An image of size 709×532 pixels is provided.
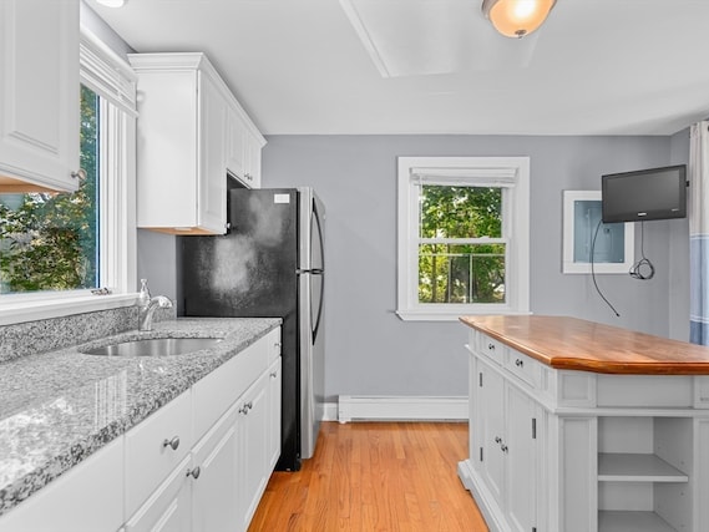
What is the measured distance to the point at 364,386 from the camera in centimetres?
384

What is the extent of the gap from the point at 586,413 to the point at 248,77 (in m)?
2.43

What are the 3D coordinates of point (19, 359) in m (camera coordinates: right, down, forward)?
(-1.08, 0.30, 1.49)

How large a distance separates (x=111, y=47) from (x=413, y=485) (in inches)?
108

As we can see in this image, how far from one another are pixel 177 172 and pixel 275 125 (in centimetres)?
144

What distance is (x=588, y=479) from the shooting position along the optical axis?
1468 millimetres

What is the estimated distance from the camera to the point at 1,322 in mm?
1448

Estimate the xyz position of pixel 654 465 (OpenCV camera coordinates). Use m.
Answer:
(1.01, 0.67, 1.58)

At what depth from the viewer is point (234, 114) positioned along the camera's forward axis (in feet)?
9.73

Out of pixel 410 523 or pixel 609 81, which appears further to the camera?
pixel 609 81

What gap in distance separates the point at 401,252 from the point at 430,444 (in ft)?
4.86

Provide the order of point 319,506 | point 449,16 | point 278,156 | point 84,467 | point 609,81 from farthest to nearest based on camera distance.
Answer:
point 278,156 > point 609,81 > point 319,506 > point 449,16 > point 84,467

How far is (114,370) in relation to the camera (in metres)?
1.28

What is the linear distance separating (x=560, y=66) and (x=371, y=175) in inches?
64.5

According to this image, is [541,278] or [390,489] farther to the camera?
[541,278]

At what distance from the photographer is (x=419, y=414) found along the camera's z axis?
12.5 ft

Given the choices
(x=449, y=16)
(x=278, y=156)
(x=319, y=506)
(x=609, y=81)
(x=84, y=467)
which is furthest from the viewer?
(x=278, y=156)

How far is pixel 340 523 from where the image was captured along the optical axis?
2236 mm

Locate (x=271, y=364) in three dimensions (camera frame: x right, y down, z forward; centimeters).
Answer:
(-45, 53, 249)

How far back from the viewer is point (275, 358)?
263cm

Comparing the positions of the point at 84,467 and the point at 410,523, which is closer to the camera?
the point at 84,467

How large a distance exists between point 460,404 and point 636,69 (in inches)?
103

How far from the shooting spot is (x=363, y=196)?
387 cm
